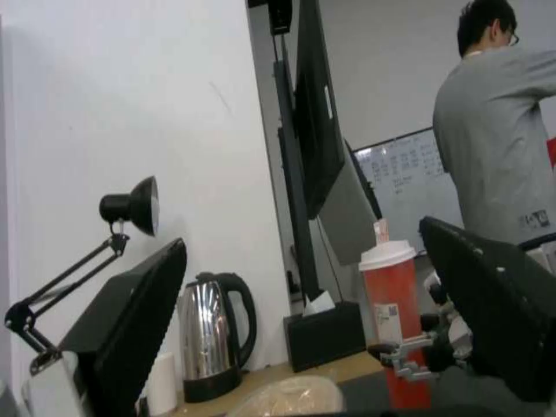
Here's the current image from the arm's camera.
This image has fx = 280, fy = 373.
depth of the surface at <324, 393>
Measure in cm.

39 cm.

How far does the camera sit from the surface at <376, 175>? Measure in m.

2.86 m.

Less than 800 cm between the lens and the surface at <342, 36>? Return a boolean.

True

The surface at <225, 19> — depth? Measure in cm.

97 cm.

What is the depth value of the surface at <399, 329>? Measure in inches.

16 in.

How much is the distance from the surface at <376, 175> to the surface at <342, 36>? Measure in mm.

1443 mm.

